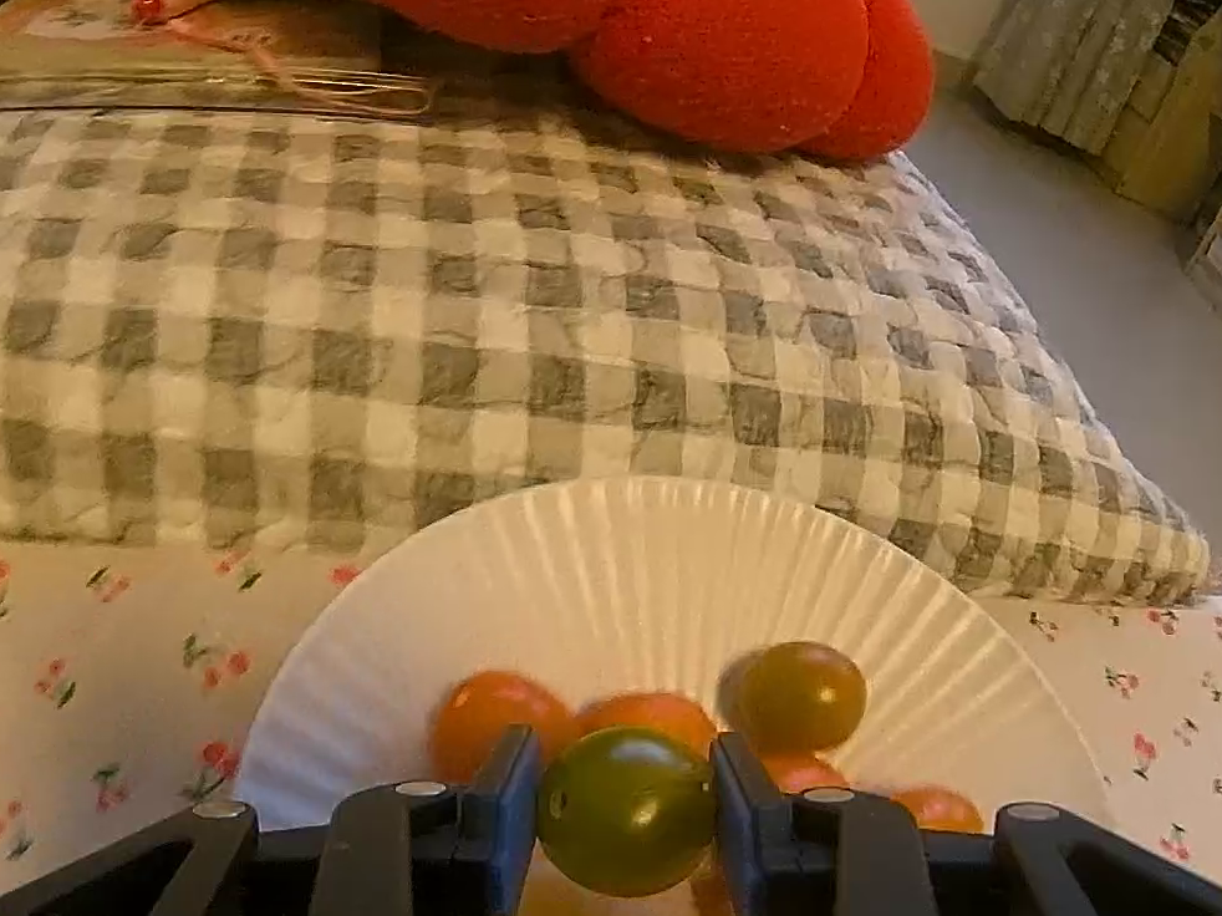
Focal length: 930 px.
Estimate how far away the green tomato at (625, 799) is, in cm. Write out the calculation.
Real size: about 2.7 cm
Edge pixels: (625, 727), (625, 896)
Size in pixels = 896 - 727 = 169 px
Distance from the camera = focal length * real size / size in pixels = 930 * 2.7 / 169 = 14.9 cm
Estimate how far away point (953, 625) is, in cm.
24.5
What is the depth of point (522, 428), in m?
0.256
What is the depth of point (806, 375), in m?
0.282
